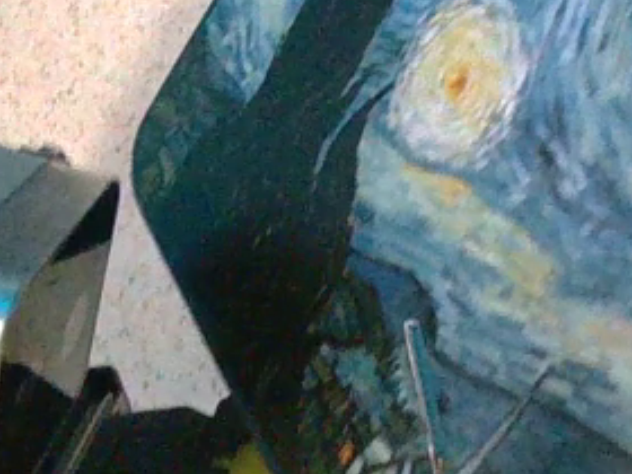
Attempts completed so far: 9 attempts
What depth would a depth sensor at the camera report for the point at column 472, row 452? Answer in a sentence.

I'd estimate 103 millimeters.

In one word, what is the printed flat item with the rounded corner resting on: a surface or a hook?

Surface

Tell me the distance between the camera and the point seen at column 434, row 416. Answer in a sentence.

That's 107 millimeters.

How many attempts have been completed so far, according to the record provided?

9 attempts

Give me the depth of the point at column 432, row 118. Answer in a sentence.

It's 118 millimeters away.

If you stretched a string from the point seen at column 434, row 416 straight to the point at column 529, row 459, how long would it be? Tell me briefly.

Roughly 14 millimeters in a straight line.

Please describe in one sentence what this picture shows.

The picture shows a close view of a flat item with a rounded corner, printed with a swirling blue and yellow painting in the style of The Starry Night, lying on a pale speckled surface.

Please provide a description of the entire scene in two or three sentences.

A flat item bearing a painted night sky with blue swirls, a glowing yellow orb and a dark tree-like shape fills most of the view. It rests on a pale, speckled surface that is visible at the upper left. Grey and black parts, probably belonging to the gripper, appear at the lower left, and thin, light-coloured rod-like shapes are visible near the bottom.

